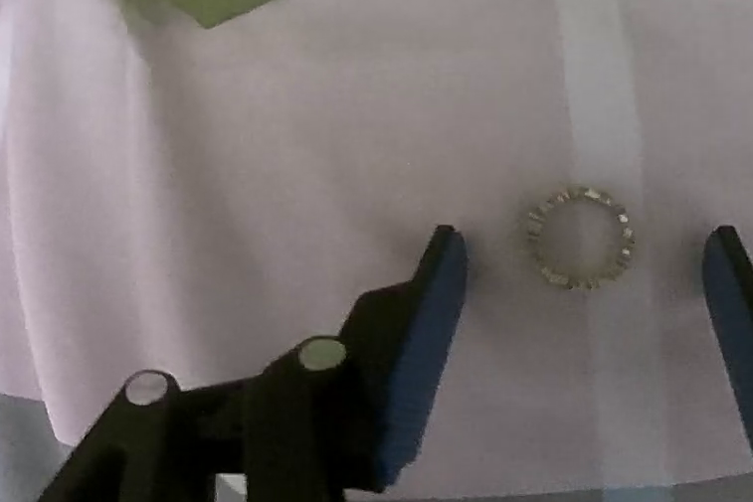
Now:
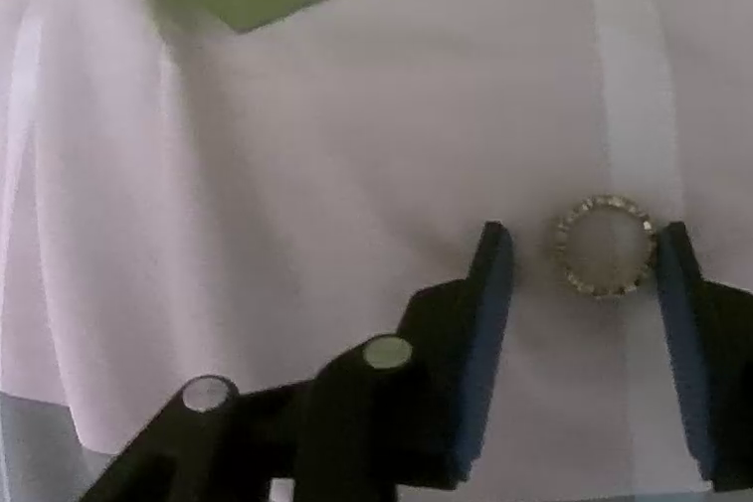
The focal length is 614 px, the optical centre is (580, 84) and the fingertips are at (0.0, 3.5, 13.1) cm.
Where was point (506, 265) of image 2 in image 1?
[458, 266]
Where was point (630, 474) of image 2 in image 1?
[598, 467]
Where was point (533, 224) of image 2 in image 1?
[499, 216]
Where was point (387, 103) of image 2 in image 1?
[351, 96]
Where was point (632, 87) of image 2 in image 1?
[595, 77]
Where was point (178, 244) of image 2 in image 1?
[146, 237]
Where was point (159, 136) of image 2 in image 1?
[127, 131]
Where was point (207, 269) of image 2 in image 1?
[174, 263]
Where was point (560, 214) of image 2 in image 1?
[532, 205]
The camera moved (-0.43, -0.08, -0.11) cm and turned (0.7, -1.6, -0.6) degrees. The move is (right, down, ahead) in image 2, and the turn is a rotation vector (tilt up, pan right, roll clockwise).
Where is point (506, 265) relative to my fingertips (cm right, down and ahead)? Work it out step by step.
Match in image 1: (458, 266)
Lens distortion: too large to triangulate
Depth ≈ 11.5 cm
Right of the camera = (x - centre x) * depth / focal length = (506 - 580) * 11.5 / 614 = -1.4 cm
Down from the camera = (y - centre y) * depth / focal length = (265 - 84) * 11.5 / 614 = 3.4 cm
From the fingertips = (right, down, depth) - fingertips = (-1.4, 3.4, 11.5) - (0.0, 3.5, 13.1) = (-1.4, -0.1, -1.6) cm
Between the fingers? yes
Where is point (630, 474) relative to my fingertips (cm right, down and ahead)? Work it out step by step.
Match in image 1: (598, 467)
Lens distortion: too large to triangulate
Depth ≈ 11.1 cm
Right of the camera ≈ 1.1 cm
Down from the camera ≈ 8.3 cm
From the fingertips = (right, down, depth) - fingertips = (1.1, 8.3, 11.1) - (0.0, 3.5, 13.1) = (1.1, 4.8, -2.0) cm
Between the fingers? no
